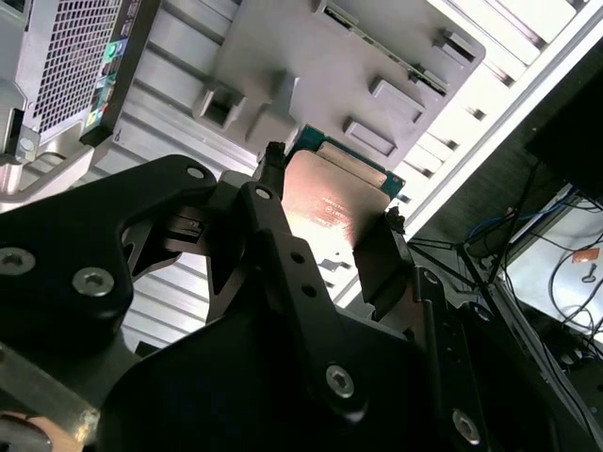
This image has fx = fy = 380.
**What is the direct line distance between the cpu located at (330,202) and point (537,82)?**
About 13.7in apart.

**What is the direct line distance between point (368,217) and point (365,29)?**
About 10.4in apart.

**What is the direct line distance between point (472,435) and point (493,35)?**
About 15.1in apart.

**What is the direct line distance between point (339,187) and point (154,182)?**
About 2.7in apart.

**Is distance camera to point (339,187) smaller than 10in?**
Yep.

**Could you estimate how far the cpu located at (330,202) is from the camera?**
That's 5.7in.

